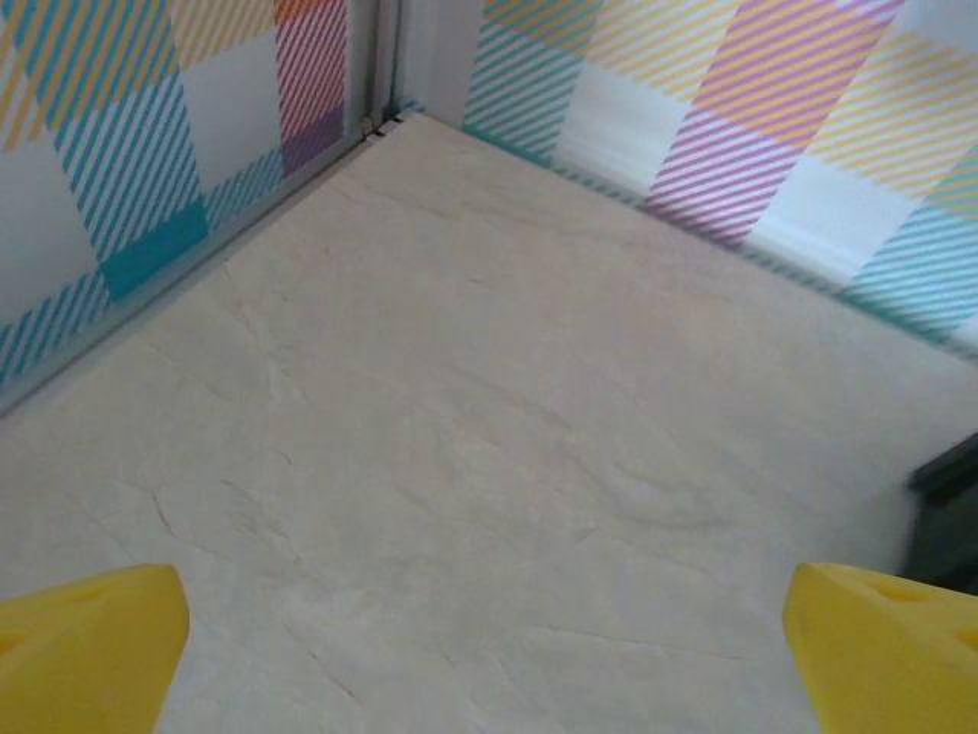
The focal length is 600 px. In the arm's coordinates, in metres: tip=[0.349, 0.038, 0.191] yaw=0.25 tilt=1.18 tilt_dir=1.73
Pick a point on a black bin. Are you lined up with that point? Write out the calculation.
Black bin: at (951, 513)
Spot straight below the gripper: below the picture
Offset right in the picture ≈ 0.261 m
Offset up in the picture ≈ 0.102 m
Picture right, in the arm's axes = (cos(yaw), sin(yaw)) = (cos(0.25), sin(0.25)) = (0.969, 0.247)
Picture up, in the arm's axes = (-sin(yaw), cos(yaw)) = (-0.247, 0.969)
Move = offset right * picture right + offset up * picture up = 0.261 * (0.969, 0.247) + 0.102 * (-0.247, 0.969) = (0.228, 0.163) m
New position = tip + move = (0.349, 0.038) + (0.228, 0.163) = (0.577, 0.201) m
Length of the move = sqrt(0.228^2 + 0.163^2) = 0.280 m
Lined up (within 0.02 m)? 0.280 >= 0.02, so no
